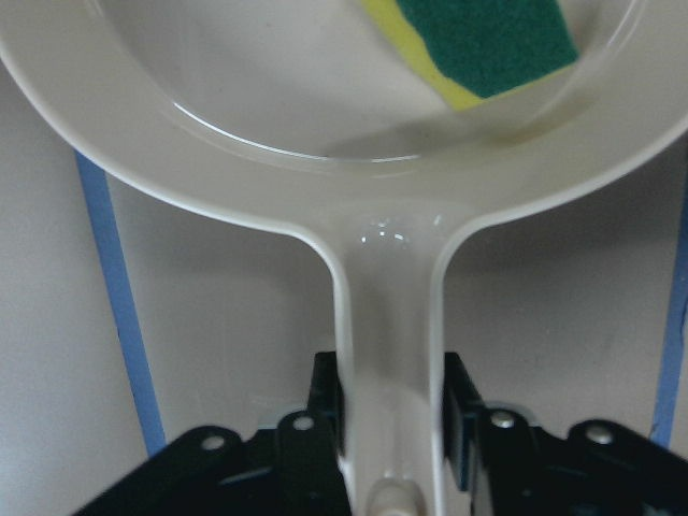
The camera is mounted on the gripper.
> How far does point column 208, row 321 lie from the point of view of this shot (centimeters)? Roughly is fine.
Close to 21 centimeters.
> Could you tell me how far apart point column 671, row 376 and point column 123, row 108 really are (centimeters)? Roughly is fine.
25 centimeters or so.
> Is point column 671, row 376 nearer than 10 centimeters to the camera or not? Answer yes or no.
no
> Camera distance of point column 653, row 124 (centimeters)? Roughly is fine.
About 14 centimeters.
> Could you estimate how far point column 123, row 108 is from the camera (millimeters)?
162 millimeters or so.
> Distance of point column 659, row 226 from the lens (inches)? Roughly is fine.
The depth is 8 inches.
